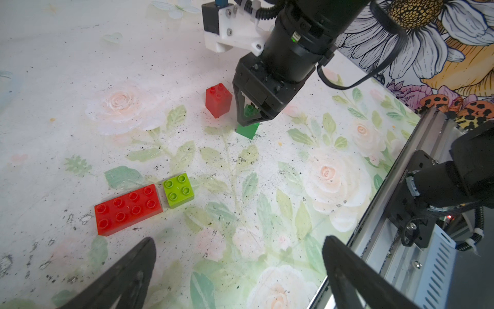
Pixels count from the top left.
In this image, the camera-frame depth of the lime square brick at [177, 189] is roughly 216 mm.
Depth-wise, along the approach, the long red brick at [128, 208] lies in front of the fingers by 85 mm.
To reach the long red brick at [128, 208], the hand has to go left.
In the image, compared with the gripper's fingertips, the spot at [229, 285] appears lower.
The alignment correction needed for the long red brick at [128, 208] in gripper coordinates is 129 mm left and 58 mm down.
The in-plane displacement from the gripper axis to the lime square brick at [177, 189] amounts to 80 mm left and 52 mm down.
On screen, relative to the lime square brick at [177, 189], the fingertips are lower.
